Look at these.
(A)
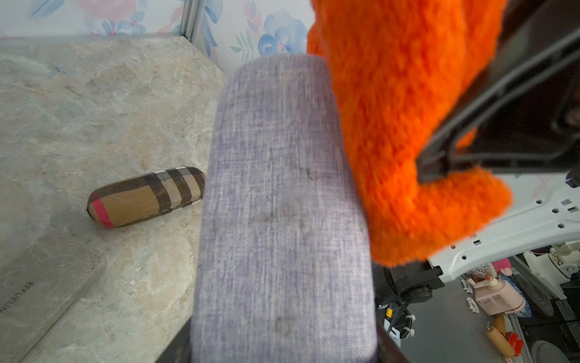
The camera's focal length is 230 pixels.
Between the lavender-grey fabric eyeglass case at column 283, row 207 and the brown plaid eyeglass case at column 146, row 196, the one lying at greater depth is the brown plaid eyeglass case.
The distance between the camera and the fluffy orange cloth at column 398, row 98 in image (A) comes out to 5.5 centimeters.
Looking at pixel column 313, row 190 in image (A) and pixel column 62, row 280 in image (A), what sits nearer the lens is pixel column 313, row 190 in image (A).
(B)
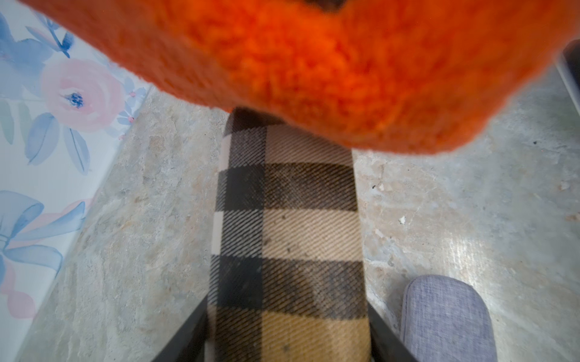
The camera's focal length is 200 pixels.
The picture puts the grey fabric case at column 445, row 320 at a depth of 16.4 centimeters.
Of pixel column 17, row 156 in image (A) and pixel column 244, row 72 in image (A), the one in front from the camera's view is pixel column 244, row 72 in image (A).
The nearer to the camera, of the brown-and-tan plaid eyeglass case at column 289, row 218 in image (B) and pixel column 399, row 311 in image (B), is the brown-and-tan plaid eyeglass case at column 289, row 218 in image (B).
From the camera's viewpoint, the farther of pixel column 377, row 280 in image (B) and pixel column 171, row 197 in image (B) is pixel column 171, row 197 in image (B).
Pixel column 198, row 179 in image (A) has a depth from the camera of 37.9 centimeters.
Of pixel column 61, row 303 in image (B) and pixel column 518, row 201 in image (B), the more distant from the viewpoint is pixel column 61, row 303 in image (B).
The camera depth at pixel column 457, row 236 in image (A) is 7.2 centimeters.
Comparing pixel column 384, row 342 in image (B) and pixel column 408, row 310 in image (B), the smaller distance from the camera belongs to pixel column 384, row 342 in image (B).
